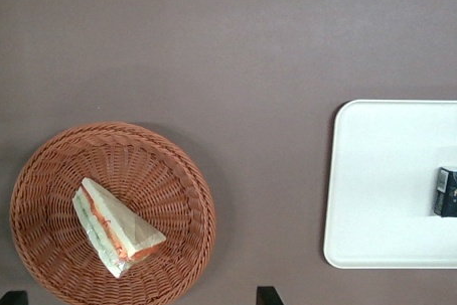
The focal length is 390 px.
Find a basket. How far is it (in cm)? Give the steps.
Position in the image: (40, 250)
Endpoints: (10, 218), (215, 218)
Size in the image = 215 - 10 = 205 px
Real size ~ 29.0 cm
Depth = focal length * real size / size in the image = 390 * 29.0 / 205 = 55.2 cm
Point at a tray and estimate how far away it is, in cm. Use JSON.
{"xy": [371, 179], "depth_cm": 59.0}
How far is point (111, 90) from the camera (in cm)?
56.2
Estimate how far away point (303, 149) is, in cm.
58.1
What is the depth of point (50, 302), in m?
0.64
